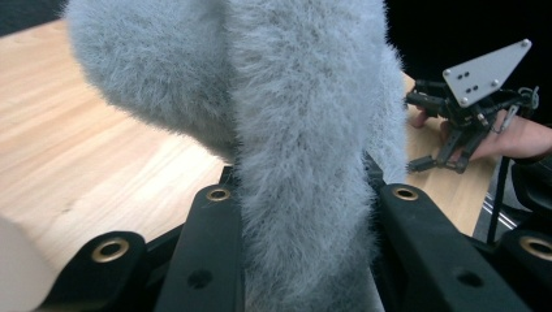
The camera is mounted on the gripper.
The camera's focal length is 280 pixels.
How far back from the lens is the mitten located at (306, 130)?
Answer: 7.1cm
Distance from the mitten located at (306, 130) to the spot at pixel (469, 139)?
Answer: 35.9cm
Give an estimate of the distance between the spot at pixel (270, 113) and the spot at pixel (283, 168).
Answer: 1.4cm
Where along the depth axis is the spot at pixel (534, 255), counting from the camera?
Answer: 5.6cm
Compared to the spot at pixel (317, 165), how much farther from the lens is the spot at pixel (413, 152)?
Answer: 34.4cm
